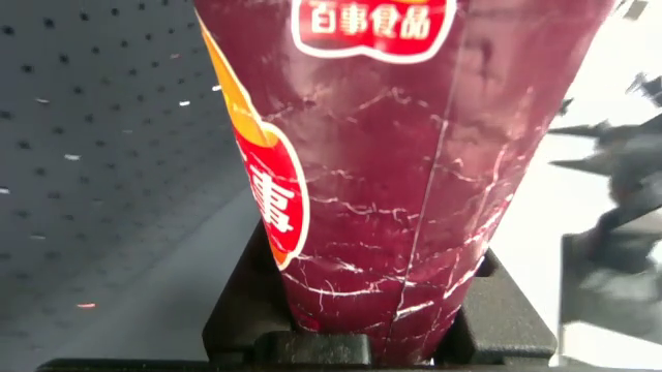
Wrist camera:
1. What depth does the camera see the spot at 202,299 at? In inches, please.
13.2 inches
